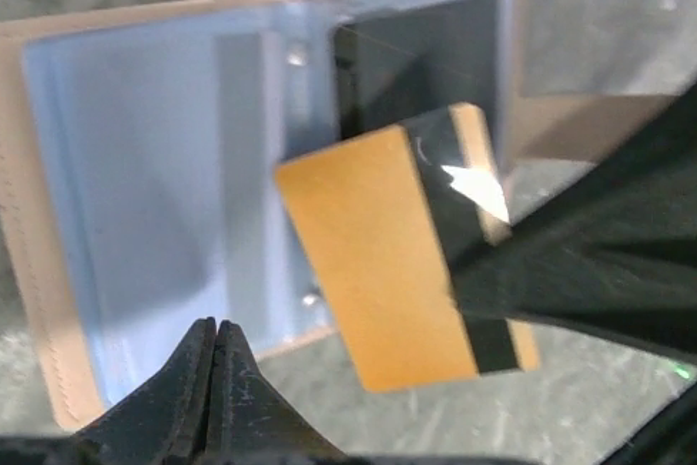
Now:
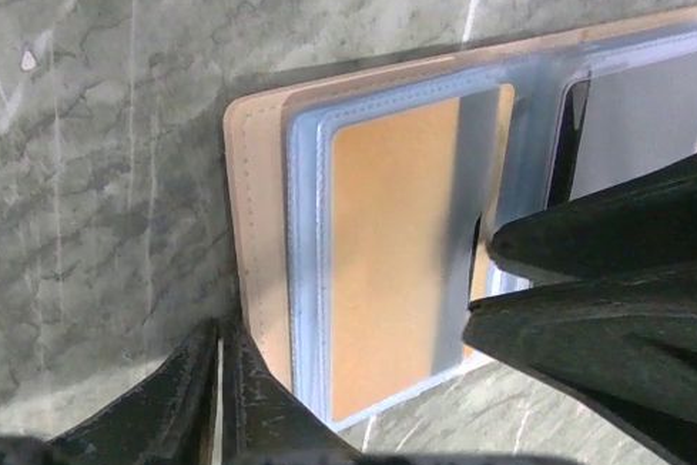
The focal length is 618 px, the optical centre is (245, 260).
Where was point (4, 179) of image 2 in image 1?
out of view
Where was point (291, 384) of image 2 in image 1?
[88, 347]
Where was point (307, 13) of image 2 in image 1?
out of view
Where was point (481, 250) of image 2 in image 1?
[271, 182]
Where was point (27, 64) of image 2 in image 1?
out of view
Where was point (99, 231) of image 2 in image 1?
out of view
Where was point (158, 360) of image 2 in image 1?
out of view
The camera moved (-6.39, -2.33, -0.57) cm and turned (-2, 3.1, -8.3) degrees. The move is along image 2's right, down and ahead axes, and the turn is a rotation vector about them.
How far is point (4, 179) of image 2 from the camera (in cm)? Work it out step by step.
Match in image 1: out of view, so can't triangulate
Depth ≈ 11.6 cm
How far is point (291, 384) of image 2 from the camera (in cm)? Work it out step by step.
Match in image 1: (88, 347)
Lens distortion: small
Corrected for the turn = (88, 347) rotated by (2, -3.1, 8.3) degrees = (43, 300)
Disparity in x = 43 - 291 = -248 px
Pixels from centre = 43 - 245 = -202 px
Depth = (focal length × move right - pixels from centre × move ahead) / disparity = (618 × (-6.39) - (-202) × (-0.57)) / (-248) = (-3949.02 - 115.14) / (-248) = -4064.16 / (-248) = 16.4 cm
